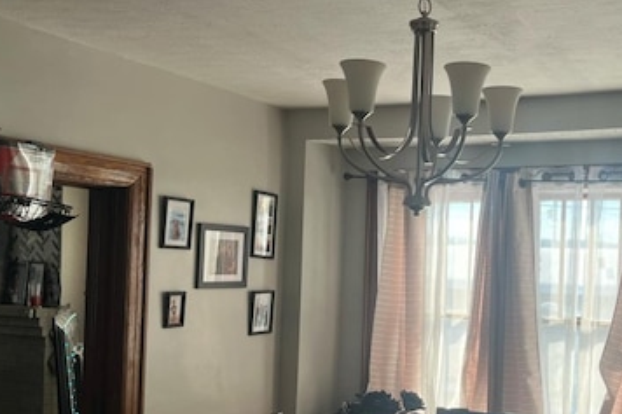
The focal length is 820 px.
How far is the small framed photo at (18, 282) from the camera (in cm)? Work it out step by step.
Edge pixels: (19, 259), (15, 304)
Real span ≈ 28.2 cm
Apparent span = √((19 - 15)² + (304 - 259)²) = 45 px
Distance = focal length · real span / apparent span = 820 · 28.2 / 45 = 513.9 cm
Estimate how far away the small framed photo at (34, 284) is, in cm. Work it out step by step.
Edge pixels: (36, 262), (34, 307)
Real span ≈ 27.9 cm
Apparent span = √((36 - 34)² + (307 - 262)²) = 45 px
Distance = focal length · real span / apparent span = 820 · 27.9 / 45 = 508.4 cm
